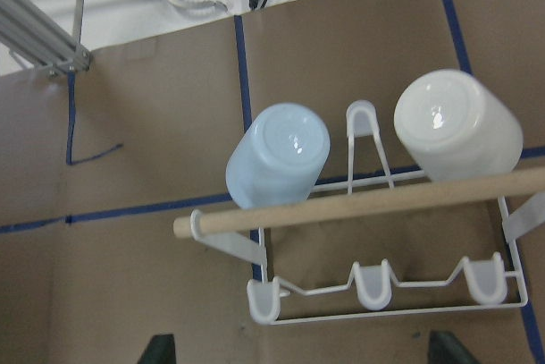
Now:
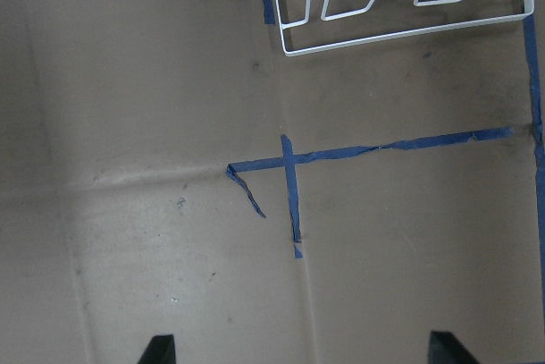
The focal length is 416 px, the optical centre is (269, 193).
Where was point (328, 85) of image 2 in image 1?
[311, 357]
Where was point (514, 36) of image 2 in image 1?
[512, 324]
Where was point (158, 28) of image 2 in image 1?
[158, 284]
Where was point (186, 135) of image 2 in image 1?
out of view
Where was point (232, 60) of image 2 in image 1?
[220, 321]
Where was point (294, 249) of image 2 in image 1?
out of view
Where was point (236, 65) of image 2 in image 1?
[223, 327]
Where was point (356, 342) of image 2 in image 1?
out of view
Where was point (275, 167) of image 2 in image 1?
out of view
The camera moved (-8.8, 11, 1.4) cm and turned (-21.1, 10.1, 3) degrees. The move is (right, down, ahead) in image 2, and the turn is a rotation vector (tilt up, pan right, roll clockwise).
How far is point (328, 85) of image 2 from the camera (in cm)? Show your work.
In image 1: (311, 357)
Lens distortion: small
With the camera's turn undone = (311, 357) rotated by (21.1, -10.1, -3) degrees = (240, 195)
Parallax in y = 195 − 85 = 110 px
Pixels from centre = 195 − 193 = 2 px
Depth = (focal length × move down − pixels from centre × move ahead) / parallax = (416 × 11 − 2 × 1.4) / 110 = (4576 − 2.8) / 110 = 4573.2 / 110 = 41.6 cm
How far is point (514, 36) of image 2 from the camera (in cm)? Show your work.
In image 1: (512, 324)
Lens distortion: small
With the camera's turn undone = (512, 324) rotated by (21.1, -10.1, -3) degrees = (417, 153)
Parallax in y = 153 − 36 = 117 px
Pixels from centre = 153 − 193 = -40 px
Depth = (focal length × move down − pixels from centre × move ahead) / parallax = (416 × 11 − (-40) × 1.4) / 117 = (4576 − (-56)) / 117 = 4632 / 117 = 39.6 cm
